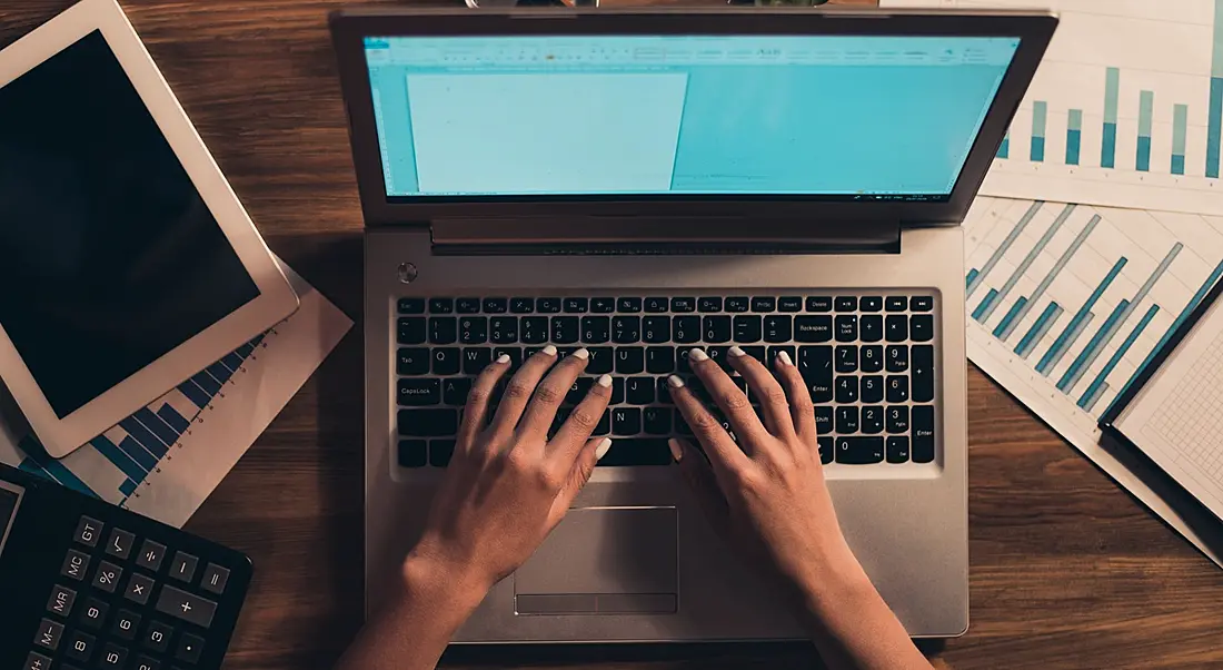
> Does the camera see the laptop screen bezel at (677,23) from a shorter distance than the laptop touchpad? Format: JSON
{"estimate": true}
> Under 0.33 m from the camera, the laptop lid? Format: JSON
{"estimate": false}
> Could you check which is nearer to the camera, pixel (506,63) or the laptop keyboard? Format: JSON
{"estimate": "pixel (506,63)"}
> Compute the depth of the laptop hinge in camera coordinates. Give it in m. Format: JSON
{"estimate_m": 0.862}
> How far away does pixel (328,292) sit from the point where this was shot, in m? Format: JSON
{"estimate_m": 0.906}
